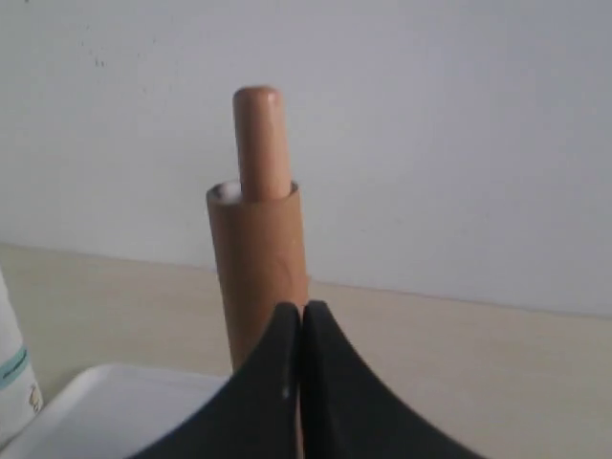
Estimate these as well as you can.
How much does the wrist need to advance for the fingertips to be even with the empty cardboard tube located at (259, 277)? 107mm from the fingertips.
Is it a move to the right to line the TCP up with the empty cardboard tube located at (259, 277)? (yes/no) no
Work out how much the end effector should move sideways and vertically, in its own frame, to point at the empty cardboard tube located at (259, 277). You'd move 21mm left and 42mm down.
